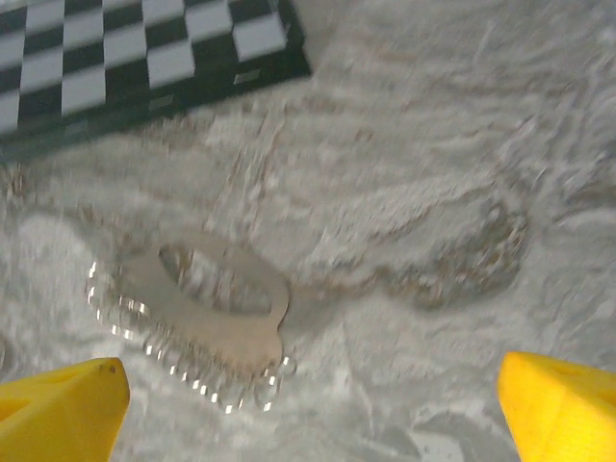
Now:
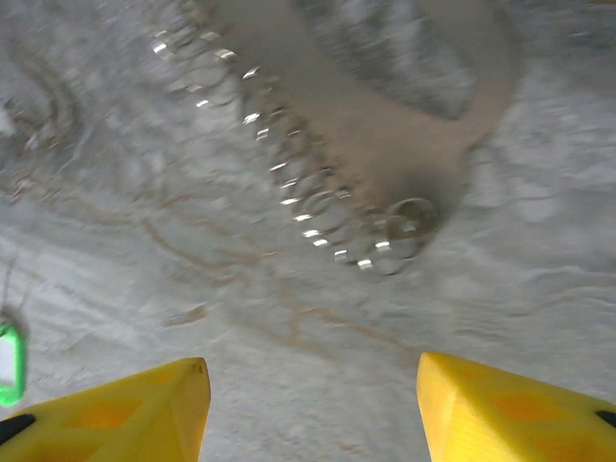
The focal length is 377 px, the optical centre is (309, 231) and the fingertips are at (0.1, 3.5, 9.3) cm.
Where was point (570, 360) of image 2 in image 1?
out of view
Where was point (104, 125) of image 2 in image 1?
[29, 361]
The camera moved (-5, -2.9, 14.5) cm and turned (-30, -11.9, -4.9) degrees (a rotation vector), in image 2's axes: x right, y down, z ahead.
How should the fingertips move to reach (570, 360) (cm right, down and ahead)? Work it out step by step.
Same point in image 1: out of view, so can't triangulate
Depth by eye: about 12.7 cm
Right of the camera = (x - centre x) * depth / focal length = (570 - 309) * 12.7 / 377 = 8.8 cm
Down from the camera = (y - centre y) * depth / focal length = (360 - 231) * 12.7 / 377 = 4.3 cm
From the fingertips = (right, down, depth) - fingertips = (8.8, 4.3, 12.7) - (0.1, 3.5, 9.3) = (8.7, 0.8, 3.4) cm
Between the fingers? no
